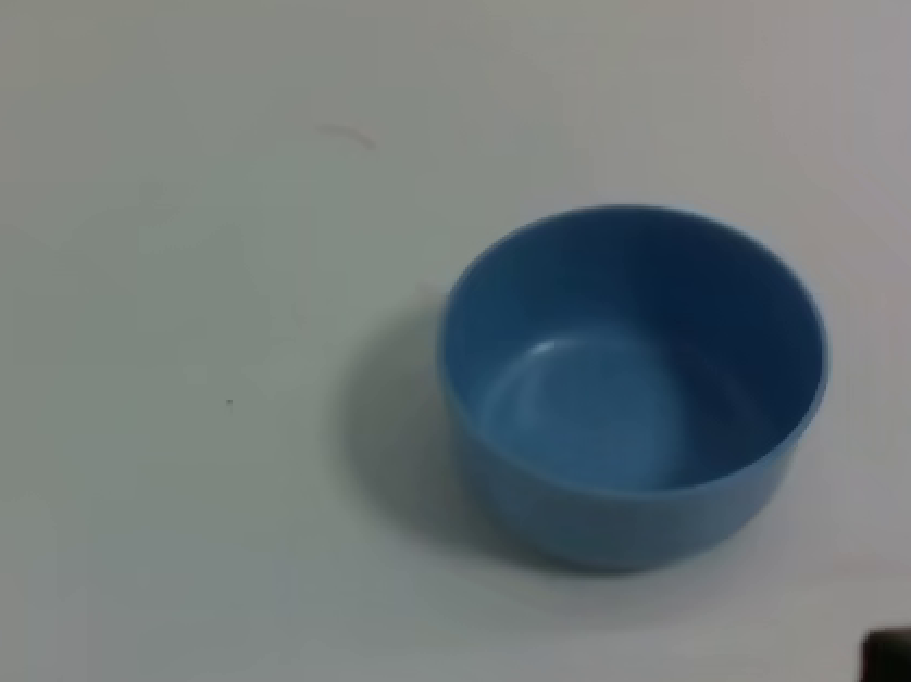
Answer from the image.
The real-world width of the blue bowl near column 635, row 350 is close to 0.114 m.
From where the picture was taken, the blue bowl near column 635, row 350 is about 0.467 m away.
